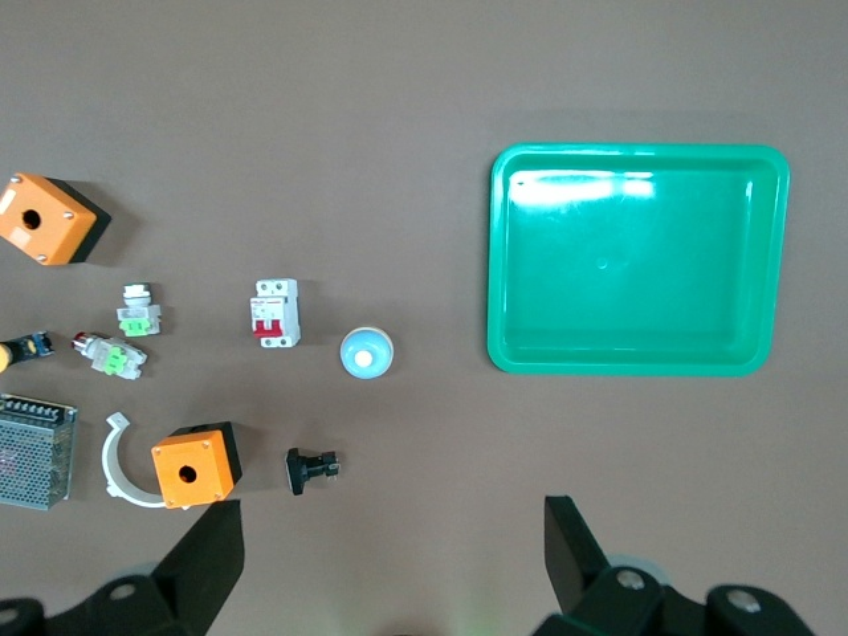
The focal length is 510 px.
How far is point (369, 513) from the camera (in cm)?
67.3
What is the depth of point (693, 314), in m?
0.62
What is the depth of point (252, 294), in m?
0.63
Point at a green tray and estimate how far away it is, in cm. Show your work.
Location: (634, 252)
Endpoints: (491, 257), (780, 261)
Size in the image = √((780 - 491)² + (261 - 257)²) = 289 px
True size ≈ 33.1 cm
Depth = focal length × true size / size in the image = 510 × 33.1 / 289 = 58.4 cm
